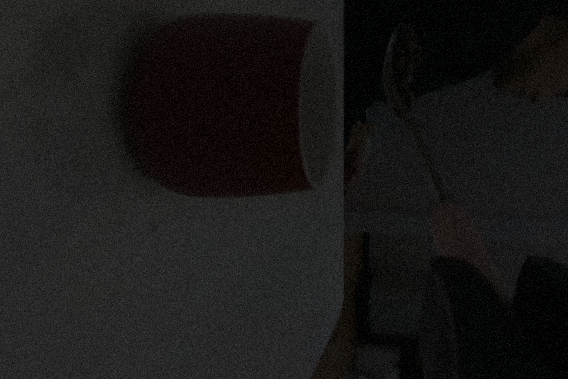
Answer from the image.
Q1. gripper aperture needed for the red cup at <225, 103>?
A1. Approximately 112 mm.

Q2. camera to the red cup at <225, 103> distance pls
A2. Approximately 263 mm.

